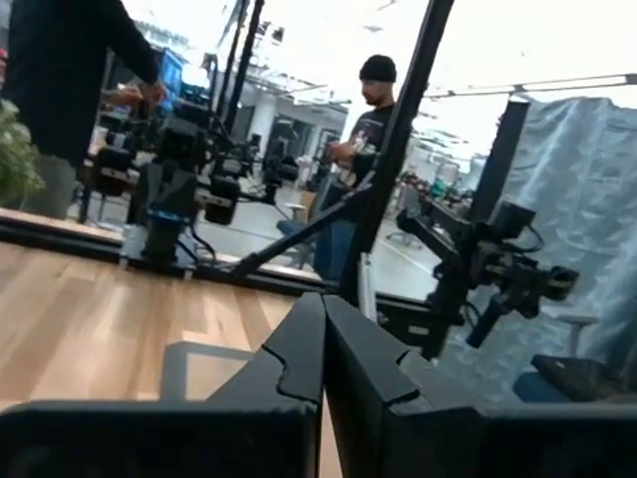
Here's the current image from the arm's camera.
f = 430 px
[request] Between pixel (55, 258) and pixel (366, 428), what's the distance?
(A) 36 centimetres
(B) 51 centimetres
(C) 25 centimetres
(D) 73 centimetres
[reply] D
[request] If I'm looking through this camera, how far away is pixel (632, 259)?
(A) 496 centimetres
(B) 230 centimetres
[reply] B
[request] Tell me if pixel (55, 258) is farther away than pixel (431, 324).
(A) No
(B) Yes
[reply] A
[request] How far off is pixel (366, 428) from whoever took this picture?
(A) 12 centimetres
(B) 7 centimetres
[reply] B
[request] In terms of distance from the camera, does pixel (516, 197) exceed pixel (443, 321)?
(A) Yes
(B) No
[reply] A
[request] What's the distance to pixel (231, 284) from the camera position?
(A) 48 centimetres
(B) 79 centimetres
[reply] B
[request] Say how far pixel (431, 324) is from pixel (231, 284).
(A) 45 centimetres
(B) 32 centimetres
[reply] A
